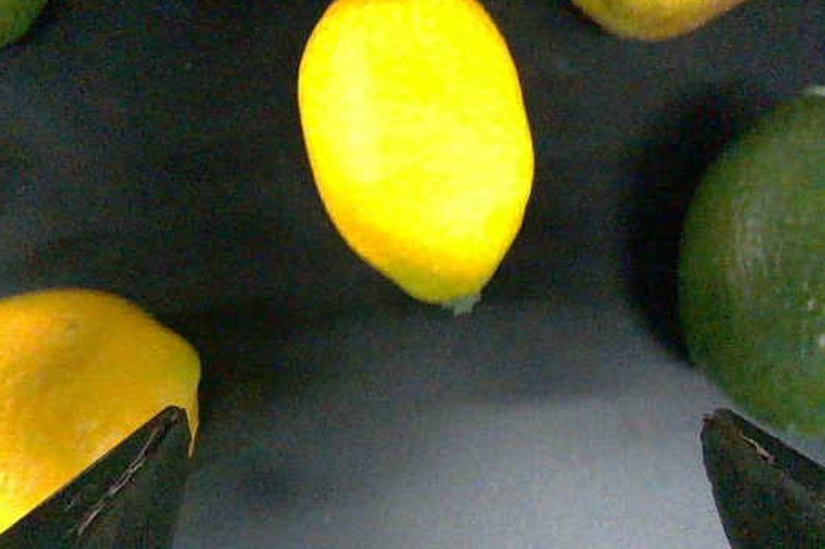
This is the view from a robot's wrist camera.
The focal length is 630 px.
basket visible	false
pixel of the lemon	(x=417, y=135)
